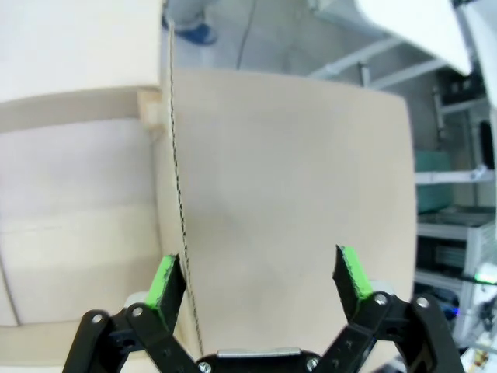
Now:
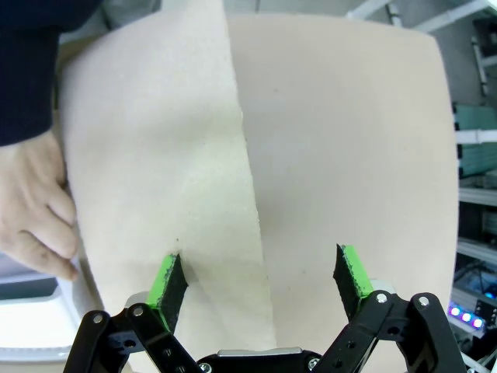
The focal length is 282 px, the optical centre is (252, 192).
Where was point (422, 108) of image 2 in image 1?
[389, 154]
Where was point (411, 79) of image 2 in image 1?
[383, 132]
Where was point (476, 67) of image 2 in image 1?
[434, 115]
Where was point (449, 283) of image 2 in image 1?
[409, 292]
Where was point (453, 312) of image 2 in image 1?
hidden
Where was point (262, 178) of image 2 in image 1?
[276, 201]
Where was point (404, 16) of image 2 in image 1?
[373, 67]
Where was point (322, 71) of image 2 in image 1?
[321, 124]
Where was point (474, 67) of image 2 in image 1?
[432, 114]
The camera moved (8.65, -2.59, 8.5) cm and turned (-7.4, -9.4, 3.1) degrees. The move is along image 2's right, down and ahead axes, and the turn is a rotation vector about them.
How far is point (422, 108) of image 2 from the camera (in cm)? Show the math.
Match in image 1: (389, 154)
Lens distortion: too large to triangulate
Depth ≈ 34.5 cm
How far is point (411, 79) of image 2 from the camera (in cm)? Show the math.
Match in image 1: (383, 132)
Lens distortion: too large to triangulate
Depth ≈ 33.9 cm
